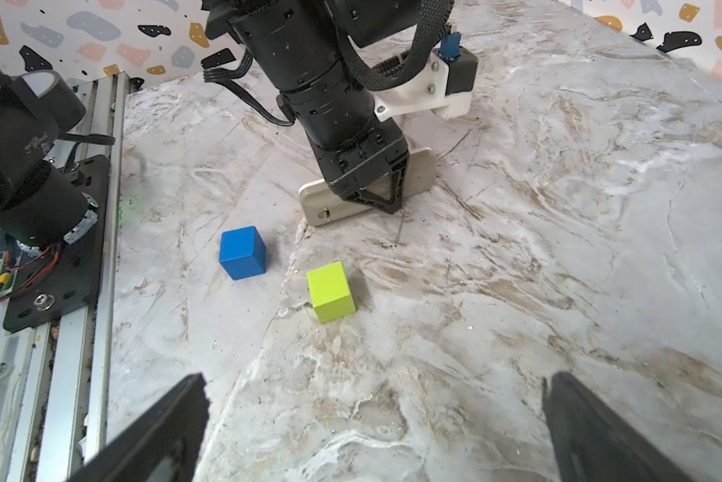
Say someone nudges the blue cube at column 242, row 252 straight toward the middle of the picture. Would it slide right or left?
right
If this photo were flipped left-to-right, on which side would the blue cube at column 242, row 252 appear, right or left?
right
